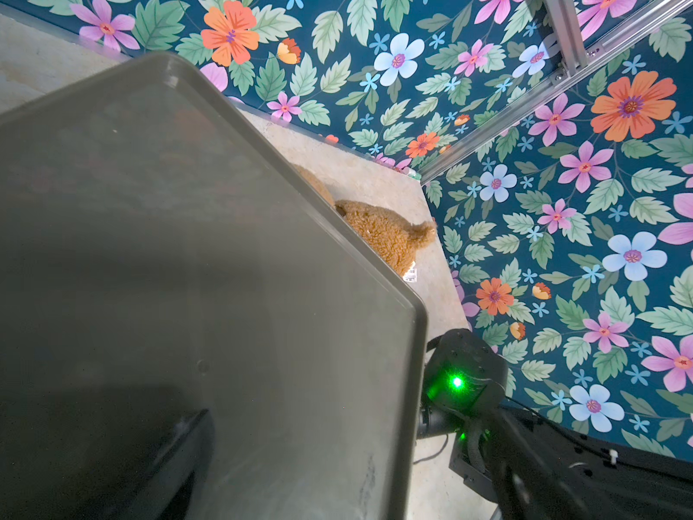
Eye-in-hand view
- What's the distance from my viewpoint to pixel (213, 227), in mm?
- Roughly 130 millimeters
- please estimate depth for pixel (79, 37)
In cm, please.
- Roughly 35.1 centimeters
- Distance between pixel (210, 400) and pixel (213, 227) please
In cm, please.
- Roughly 6.6 centimeters
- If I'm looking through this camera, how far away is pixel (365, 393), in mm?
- Roughly 155 millimeters
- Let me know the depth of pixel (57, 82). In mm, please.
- Roughly 312 millimeters
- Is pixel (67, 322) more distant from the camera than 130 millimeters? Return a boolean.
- False
